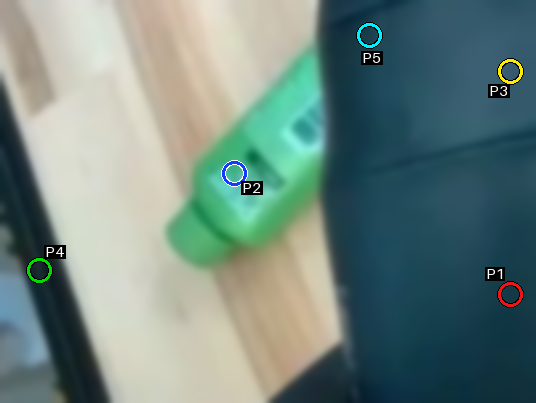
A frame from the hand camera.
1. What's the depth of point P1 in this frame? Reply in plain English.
Measured from the camera, point P1 is 71 mm away.
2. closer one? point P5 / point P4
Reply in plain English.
In the depth comparison of point P5 and point P4, the closer one is point P5.
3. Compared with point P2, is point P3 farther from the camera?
No
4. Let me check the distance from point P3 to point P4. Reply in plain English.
The distance from point P3 to point P4 is 304 mm.
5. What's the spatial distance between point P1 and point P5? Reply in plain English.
Taking depth into account, point P1 and point P5 are 28 mm apart.
